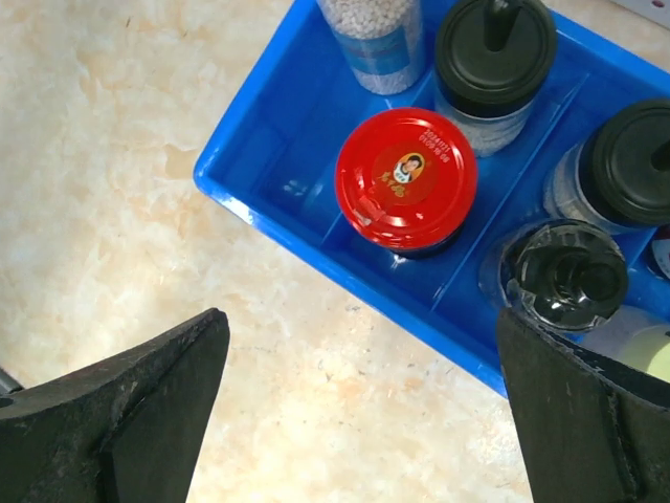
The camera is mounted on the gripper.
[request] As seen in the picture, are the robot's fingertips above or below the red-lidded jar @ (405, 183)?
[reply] below
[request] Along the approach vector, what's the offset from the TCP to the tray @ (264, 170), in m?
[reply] 0.193m
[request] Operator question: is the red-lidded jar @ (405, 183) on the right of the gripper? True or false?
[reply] true
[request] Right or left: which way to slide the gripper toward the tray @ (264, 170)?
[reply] left
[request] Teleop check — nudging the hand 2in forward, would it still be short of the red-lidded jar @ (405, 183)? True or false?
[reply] true
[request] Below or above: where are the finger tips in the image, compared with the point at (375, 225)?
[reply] below
